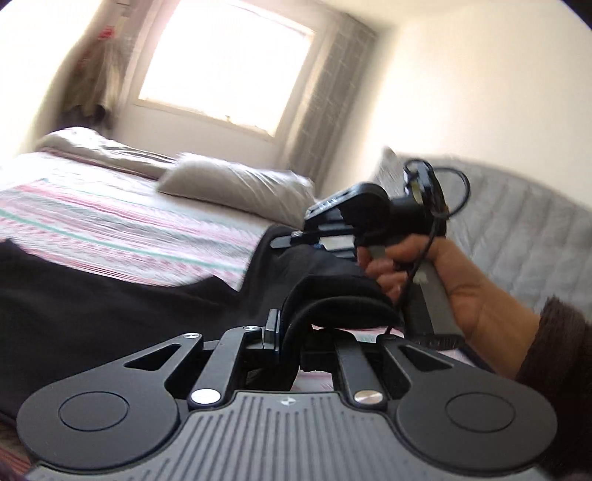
spatial distance the surface at column 376, row 58 to the surface at column 96, row 217	9.4 feet
the surface at column 376, row 58 depth (from camera)	7.2 feet
the surface at column 104, row 152 depth	3.2 feet
the surface at column 261, row 121 minus the surface at column 247, row 254 depth	6.0 feet
farther from viewpoint the surface at column 96, row 217 vs the surface at column 293, row 125	the surface at column 293, row 125
